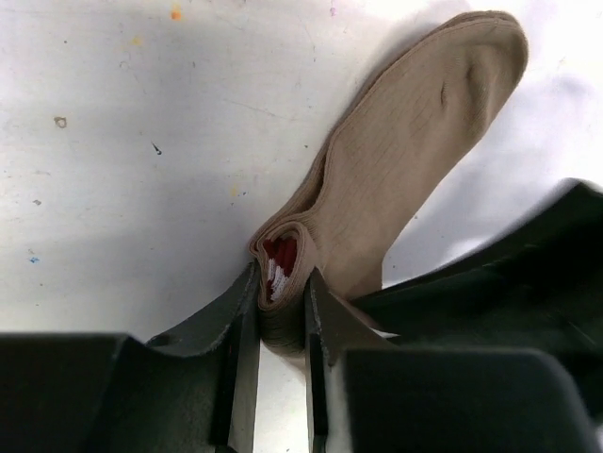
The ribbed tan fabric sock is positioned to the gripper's right.
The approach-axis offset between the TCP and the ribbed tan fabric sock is 3in.
